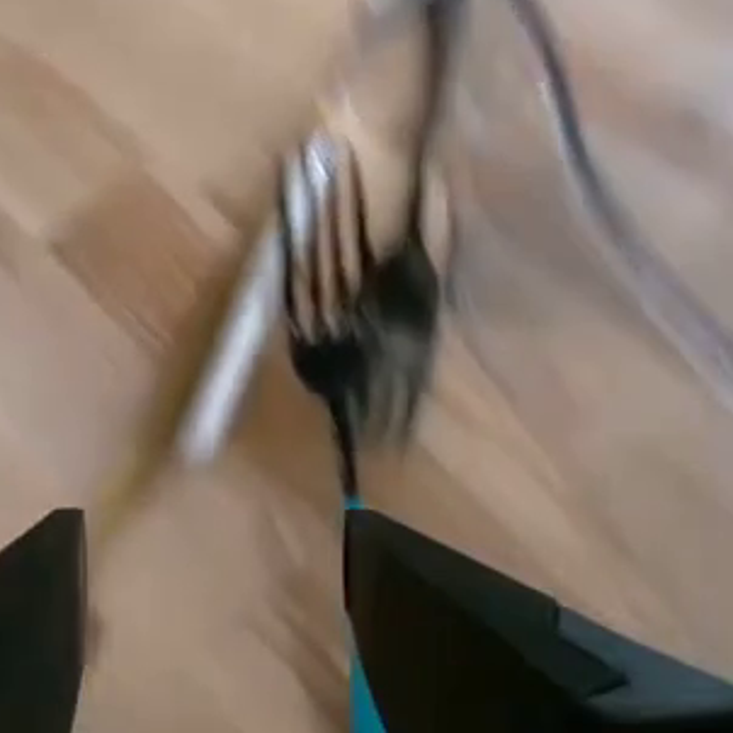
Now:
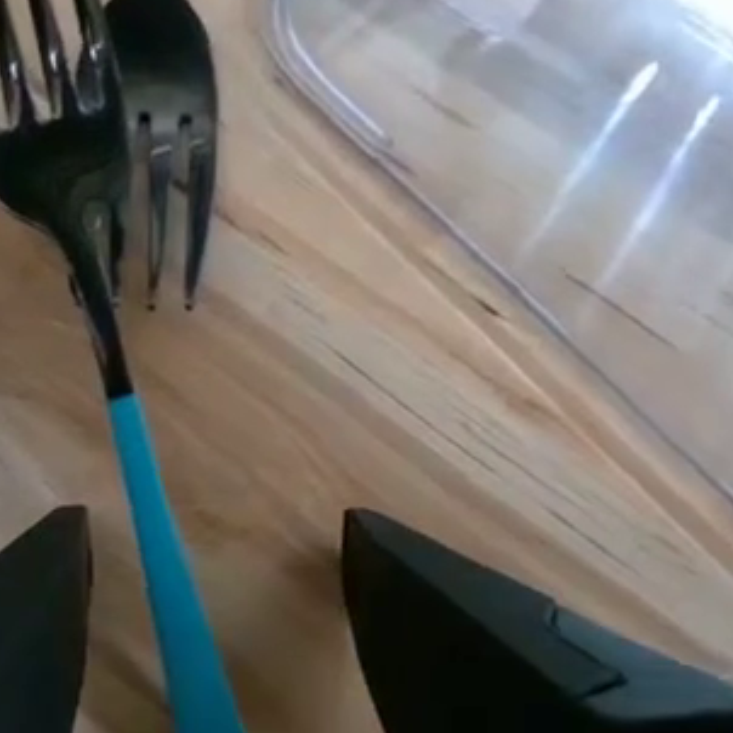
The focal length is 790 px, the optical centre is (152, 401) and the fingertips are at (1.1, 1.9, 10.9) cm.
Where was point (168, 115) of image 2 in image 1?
[403, 333]
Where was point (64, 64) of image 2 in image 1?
[347, 291]
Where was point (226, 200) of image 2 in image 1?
[439, 392]
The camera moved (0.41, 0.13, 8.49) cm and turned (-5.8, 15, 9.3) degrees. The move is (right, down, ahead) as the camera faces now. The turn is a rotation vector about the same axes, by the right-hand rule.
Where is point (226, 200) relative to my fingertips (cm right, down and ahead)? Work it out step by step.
Same point in image 1: (439, 392)
Lens distortion: small
Corrected for the turn = (439, 392) rotated by (5.8, -15, -9.3) degrees = (212, 286)
Disparity in y = 286 - 200 = 86 px
Pixels from centre = 286 - 401 = -115 px
Depth = (focal length · move down - pixels from centre · move ahead) / disparity = (790 · 0.13 - (-115) · 8.49) / 86 = (102.7 - (-976.35)) / 86 = 1079.05 / 86 = 12.5 cm
Right of the camera = (x - centre x) · depth / focal length = (226 - 152) · 12.5 / 790 = 1.2 cm
Down from the camera = (y - centre y) · depth / focal length = (200 - 401) · 12.5 / 790 = -3.2 cm
From the fingertips = (right, down, depth) - fingertips = (1.2, -3.2, 12.5) - (1.1, 1.9, 10.9) = (0.1, -5.1, 1.6) cm
If I closed now, would that point be between the fingertips? no
